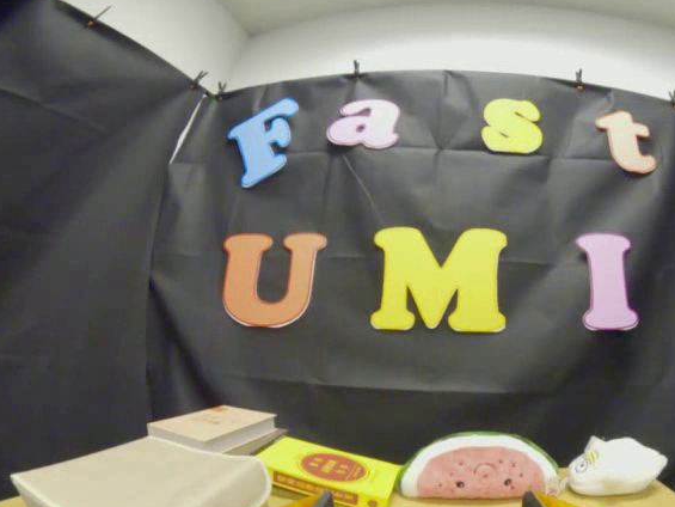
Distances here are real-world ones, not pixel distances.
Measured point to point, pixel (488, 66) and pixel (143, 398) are 181.2 cm apart.
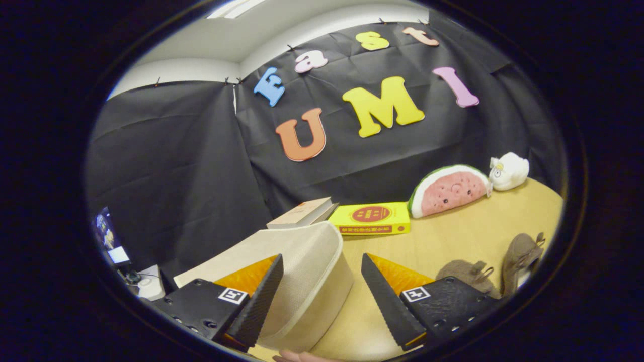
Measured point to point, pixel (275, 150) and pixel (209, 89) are 103.2 cm apart.
